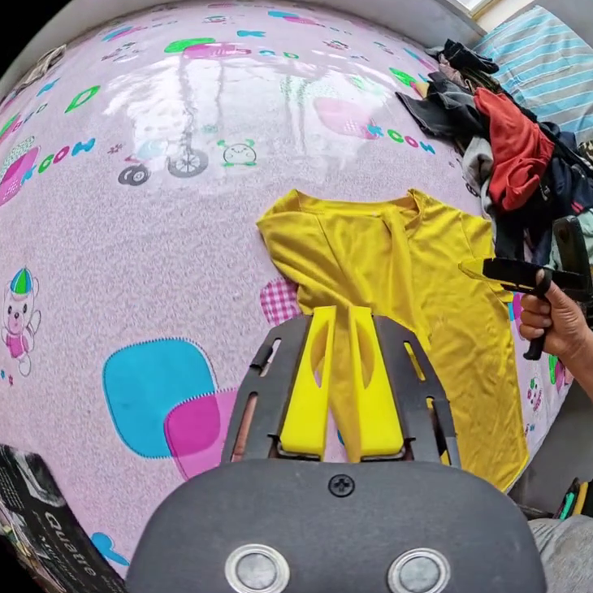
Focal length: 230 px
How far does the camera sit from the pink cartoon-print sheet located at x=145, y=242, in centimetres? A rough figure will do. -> 23 cm
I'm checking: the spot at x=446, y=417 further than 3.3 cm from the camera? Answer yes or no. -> yes
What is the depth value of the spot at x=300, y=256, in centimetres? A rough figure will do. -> 26 cm
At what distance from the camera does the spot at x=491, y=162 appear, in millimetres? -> 358 mm
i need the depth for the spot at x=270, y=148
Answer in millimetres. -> 293 mm
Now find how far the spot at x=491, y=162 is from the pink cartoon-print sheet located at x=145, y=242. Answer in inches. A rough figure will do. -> 27 in
